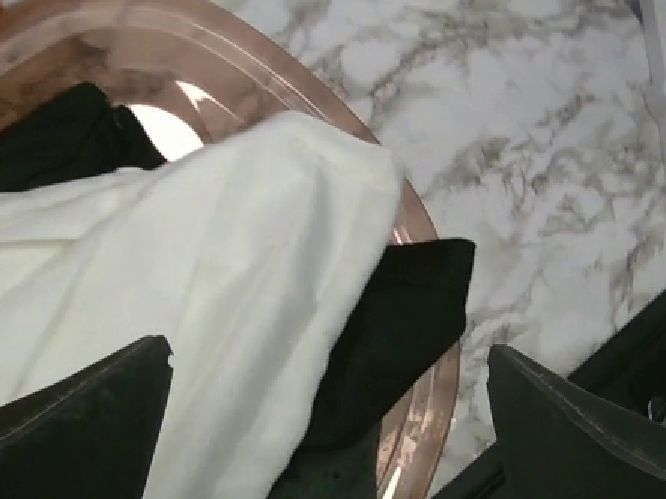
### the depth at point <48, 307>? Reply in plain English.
9.3 inches.

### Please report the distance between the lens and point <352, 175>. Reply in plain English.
It's about 13.0 inches away.

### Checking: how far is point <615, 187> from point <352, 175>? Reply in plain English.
Approximately 15.4 inches.

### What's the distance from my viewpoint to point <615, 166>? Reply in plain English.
It's roughly 24.1 inches from the lens.

